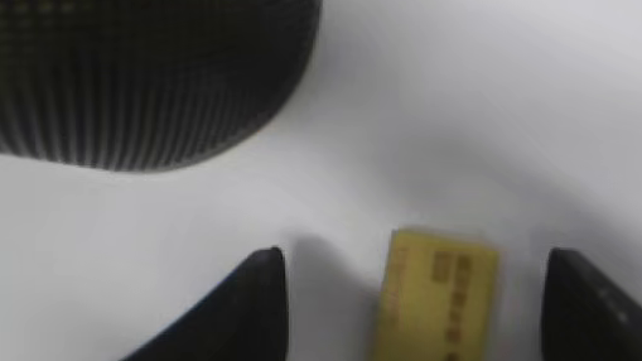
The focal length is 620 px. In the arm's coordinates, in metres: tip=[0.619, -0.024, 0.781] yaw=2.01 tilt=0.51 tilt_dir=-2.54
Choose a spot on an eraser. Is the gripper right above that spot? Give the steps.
Eraser: at (433, 325)
Spot straight below the gripper: (410, 291)
Offset right in the picture: about 0.005 m
Offset up in the picture: about -0.006 m
Picture right, in the arm's axes = (cos(yaw), sin(yaw)) = (cos(2.01), sin(2.01)) = (-0.425, 0.905)
Picture up, in the arm's axes = (-sin(yaw), cos(yaw)) = (-0.905, -0.425)
Move = offset right * picture right + offset up * picture up = 0.005 * (-0.425, 0.905) + (-0.006) * (-0.905, -0.425) = (0.003, 0.007) m
New position = tip + move = (0.619, -0.024) + (0.003, 0.007) = (0.622, -0.017) m
Distance to move = sqrt(0.003^2 + 0.007^2) = 0.008 m
Lined up (within 0.02 m)? 0.008 < 0.02, so yes
